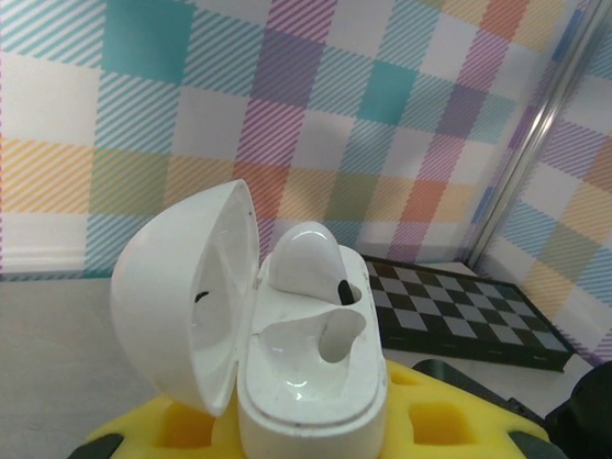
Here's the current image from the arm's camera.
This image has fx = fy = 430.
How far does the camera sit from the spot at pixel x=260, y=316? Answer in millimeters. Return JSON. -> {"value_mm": 67}
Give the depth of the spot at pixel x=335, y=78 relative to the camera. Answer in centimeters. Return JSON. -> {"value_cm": 59.9}
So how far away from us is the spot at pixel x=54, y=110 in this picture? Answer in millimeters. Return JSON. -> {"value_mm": 460}
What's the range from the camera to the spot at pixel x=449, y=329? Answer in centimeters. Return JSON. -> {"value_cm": 60.4}
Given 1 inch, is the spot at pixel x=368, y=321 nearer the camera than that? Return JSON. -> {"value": false}
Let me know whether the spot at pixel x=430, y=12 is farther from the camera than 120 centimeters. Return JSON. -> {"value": false}
